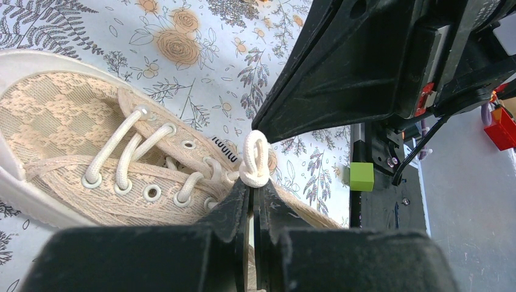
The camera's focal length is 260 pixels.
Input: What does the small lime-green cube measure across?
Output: 1 inch
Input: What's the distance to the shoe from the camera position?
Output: 5 inches
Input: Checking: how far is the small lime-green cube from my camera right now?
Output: 12 inches
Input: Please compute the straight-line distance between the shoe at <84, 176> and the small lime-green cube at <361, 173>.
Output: 10 inches
